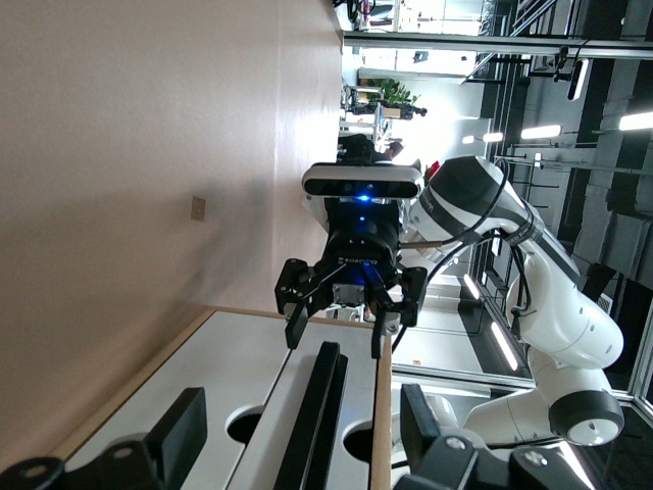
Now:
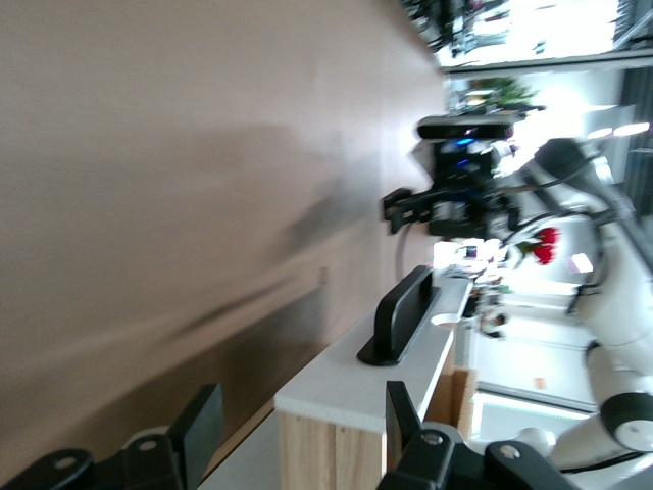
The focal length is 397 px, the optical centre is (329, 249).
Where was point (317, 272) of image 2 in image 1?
[189, 201]
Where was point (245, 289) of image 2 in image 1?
[57, 183]
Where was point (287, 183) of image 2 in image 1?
[140, 48]
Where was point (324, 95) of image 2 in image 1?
out of view
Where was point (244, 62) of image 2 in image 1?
out of view
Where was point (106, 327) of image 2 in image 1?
out of view
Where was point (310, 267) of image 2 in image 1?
[179, 192]
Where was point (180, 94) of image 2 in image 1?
out of view
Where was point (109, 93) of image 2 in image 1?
out of view
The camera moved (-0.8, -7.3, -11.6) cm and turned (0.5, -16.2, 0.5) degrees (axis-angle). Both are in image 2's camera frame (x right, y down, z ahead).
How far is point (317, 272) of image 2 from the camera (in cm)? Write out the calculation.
In image 1: (189, 201)
Lens distortion: small
With the camera's turn undone = (189, 201) rotated by (-0.5, 16.2, -0.5) degrees = (306, 208)
Parallax in y = 208 - 272 = -64 px
Pixels from centre = 208 - 249 = -41 px
Depth = (focal length * move down - pixels from centre * move ahead) / parallax = (397 * (-7.3) - (-41) * (-11.6)) / (-64) = (-2898.1 - 475.6) / (-64) = -3373.7 / (-64) = 52.7 cm
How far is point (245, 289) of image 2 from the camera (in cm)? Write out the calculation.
In image 1: (57, 183)
Lens distortion: small
With the camera's turn undone = (57, 183) rotated by (-0.5, 16.2, -0.5) degrees = (198, 197)
Parallax in y = 197 - 289 = -92 px
Pixels from centre = 197 - 249 = -52 px
Depth = (focal length * move down - pixels from centre * move ahead) / parallax = (397 * (-7.3) - (-52) * (-11.6)) / (-92) = (-2898.1 - 603.2) / (-92) = -3501.3 / (-92) = 38.1 cm
